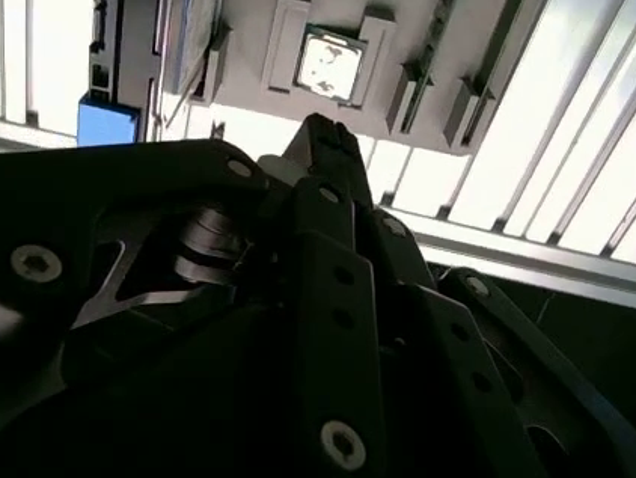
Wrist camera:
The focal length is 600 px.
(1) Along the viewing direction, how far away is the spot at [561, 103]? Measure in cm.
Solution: Around 36.2 cm.
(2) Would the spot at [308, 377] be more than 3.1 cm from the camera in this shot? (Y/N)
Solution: Y.
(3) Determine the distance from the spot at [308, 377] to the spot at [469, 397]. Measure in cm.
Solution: Around 2.5 cm.
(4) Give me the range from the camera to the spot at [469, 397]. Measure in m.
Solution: Around 0.084 m.
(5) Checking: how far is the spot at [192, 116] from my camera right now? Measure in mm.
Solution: Around 371 mm.
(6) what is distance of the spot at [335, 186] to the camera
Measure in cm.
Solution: Around 12.9 cm.
